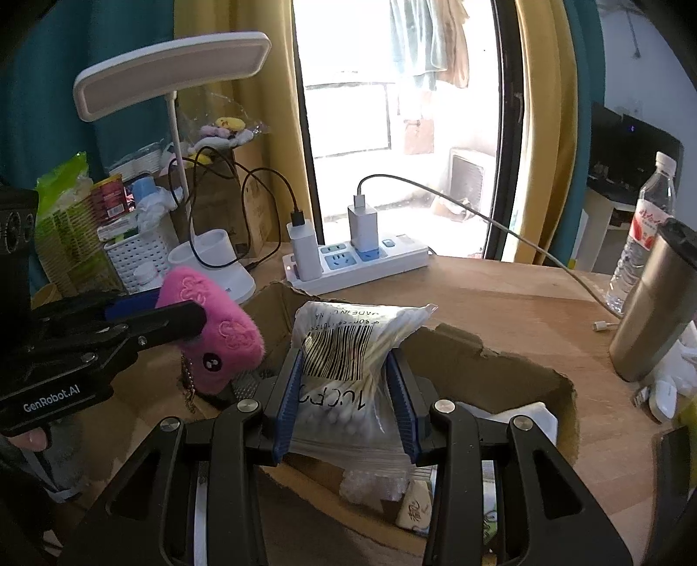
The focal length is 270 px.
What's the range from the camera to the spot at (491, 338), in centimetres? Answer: The depth is 24.3 centimetres.
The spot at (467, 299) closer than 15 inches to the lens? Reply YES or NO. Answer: YES
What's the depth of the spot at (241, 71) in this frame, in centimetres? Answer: About 15.5 centimetres.
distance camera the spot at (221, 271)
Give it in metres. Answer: Estimated at 0.334 metres.
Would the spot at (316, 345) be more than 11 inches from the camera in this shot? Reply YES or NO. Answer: NO
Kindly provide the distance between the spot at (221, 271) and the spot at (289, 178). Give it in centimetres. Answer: Around 22.0 centimetres.
